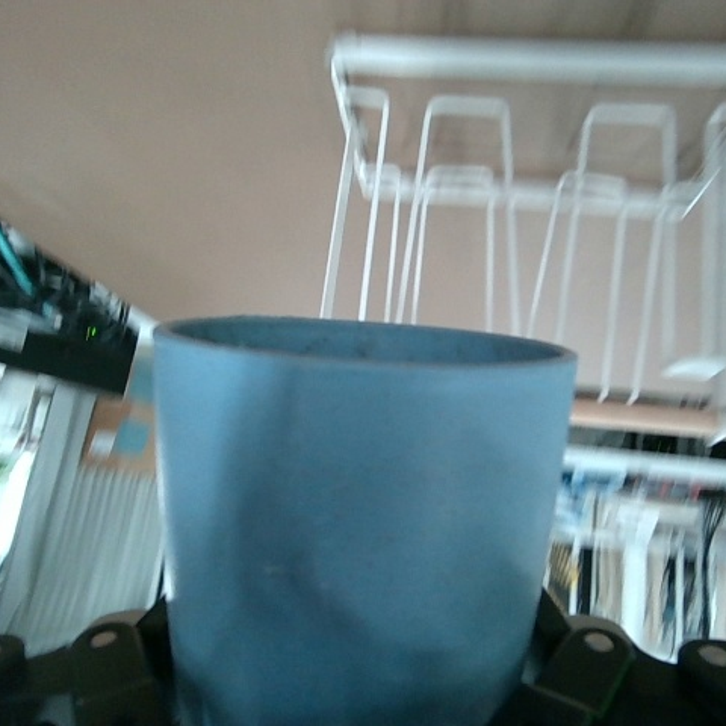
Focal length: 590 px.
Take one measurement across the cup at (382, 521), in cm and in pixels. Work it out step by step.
Physical size ≈ 6.6 cm
Endpoints: (164, 521), (552, 521)
Size in the image = 552 − 164 = 388 px
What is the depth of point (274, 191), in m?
0.474
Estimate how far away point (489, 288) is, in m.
0.596
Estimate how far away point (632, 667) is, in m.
0.102
